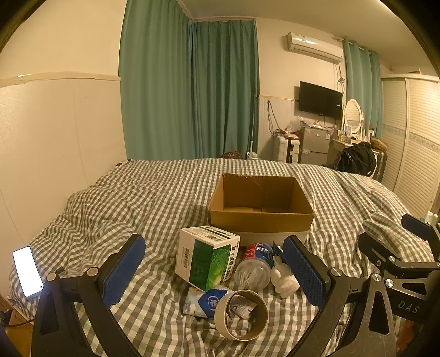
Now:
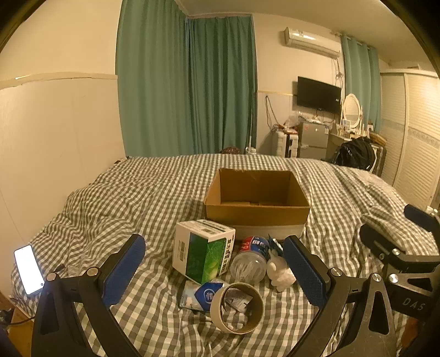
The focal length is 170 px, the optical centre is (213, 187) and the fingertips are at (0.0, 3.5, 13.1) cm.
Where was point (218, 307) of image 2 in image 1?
[223, 314]
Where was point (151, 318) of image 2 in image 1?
[155, 325]
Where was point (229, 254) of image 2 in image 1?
[233, 261]
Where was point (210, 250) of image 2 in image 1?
[215, 257]
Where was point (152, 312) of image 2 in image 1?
[156, 320]
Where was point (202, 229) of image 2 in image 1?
[207, 236]
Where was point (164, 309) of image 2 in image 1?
[167, 316]
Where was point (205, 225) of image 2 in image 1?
[210, 231]
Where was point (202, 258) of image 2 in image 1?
[207, 265]
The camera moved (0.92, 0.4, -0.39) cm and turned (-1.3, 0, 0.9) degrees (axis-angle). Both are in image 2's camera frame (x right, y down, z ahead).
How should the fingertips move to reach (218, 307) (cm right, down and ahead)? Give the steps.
Match in image 1: (223, 314)
Lens distortion: too large to triangulate
Depth: about 19.2 cm
Right of the camera: about 0.7 cm
Down from the camera: about 16.5 cm
Offset = (right, down, depth) - fingertips = (0.7, 16.5, 19.2) - (0.0, 3.5, 13.1) = (0.7, 13.0, 6.1) cm
Between the fingers? no
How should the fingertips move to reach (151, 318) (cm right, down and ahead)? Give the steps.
Match in image 1: (155, 325)
Lens distortion: too large to triangulate
Depth: about 16.7 cm
Right of the camera: about -8.4 cm
Down from the camera: about 17.7 cm
Offset = (right, down, depth) - fingertips = (-8.4, 17.7, 16.7) - (0.0, 3.5, 13.1) = (-8.4, 14.2, 3.6) cm
Between the fingers? no
